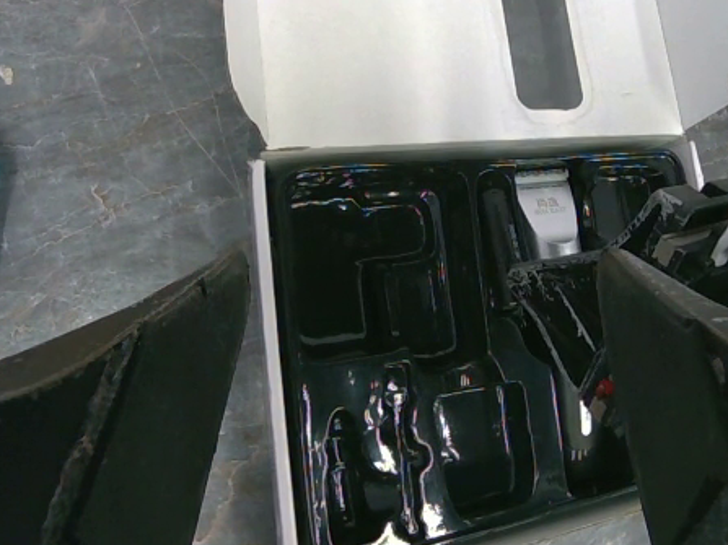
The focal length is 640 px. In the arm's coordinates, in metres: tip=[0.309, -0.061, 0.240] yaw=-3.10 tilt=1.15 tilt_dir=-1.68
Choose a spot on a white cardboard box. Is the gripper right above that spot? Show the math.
White cardboard box: pixel (367, 30)
Where the gripper would land: (309, 310)
Offset right in the picture: about 0.022 m
Offset up in the picture: about 0.147 m
Picture right, in the arm's axes = (cos(yaw), sin(yaw)) = (cos(-3.10), sin(-3.10)) = (-0.999, -0.042)
Picture up, in the arm's axes = (-sin(yaw), cos(yaw)) = (0.042, -0.999)
Move = offset right * picture right + offset up * picture up = 0.022 * (-0.999, -0.042) + 0.147 * (0.042, -0.999) = (-0.016, -0.148) m
Goal = tip + move = (0.309, -0.061) + (-0.016, -0.148) = (0.293, -0.209) m
Distance to move = sqrt((-0.016)^2 + (-0.148)^2) = 0.149 m
Lined up (within 0.02 m)? 0.149 >= 0.02, so no
